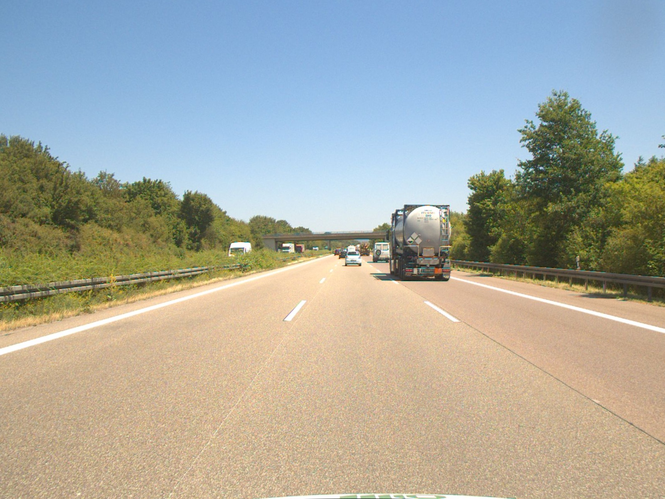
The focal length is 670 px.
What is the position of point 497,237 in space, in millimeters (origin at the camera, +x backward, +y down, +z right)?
(-60498, -1039, 15029)

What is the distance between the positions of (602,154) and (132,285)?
29.5m

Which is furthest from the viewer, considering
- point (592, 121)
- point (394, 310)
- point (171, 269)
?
point (592, 121)

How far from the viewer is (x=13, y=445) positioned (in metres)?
5.44

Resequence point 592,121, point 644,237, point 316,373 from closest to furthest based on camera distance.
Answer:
point 316,373, point 644,237, point 592,121

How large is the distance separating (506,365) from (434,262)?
2566cm

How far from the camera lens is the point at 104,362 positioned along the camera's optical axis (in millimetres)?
9321

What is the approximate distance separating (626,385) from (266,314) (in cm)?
963

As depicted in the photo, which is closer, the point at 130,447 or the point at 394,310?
the point at 130,447

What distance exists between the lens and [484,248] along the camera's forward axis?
62.1 m

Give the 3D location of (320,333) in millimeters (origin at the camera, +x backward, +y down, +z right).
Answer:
(-12461, 1480, -215)

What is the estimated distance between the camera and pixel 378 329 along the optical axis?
13078 millimetres

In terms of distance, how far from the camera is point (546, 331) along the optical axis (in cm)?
1275

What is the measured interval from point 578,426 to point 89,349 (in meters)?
7.55

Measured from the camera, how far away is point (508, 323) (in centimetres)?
1425

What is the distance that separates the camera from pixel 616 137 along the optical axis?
138ft

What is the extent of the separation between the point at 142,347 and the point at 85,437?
5300 mm

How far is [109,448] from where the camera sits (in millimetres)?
5289

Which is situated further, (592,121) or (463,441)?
(592,121)

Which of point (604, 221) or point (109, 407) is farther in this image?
point (604, 221)

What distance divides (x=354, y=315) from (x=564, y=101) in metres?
30.9

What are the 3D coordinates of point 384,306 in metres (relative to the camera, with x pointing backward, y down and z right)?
(-18.47, 1.50, 1.44)

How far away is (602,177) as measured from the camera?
1564 inches
